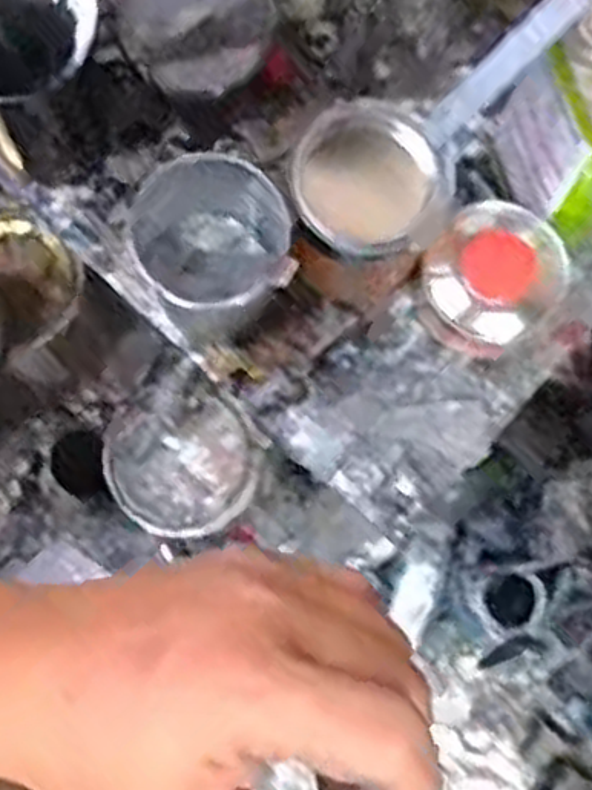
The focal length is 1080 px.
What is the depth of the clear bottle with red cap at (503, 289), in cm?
79.6
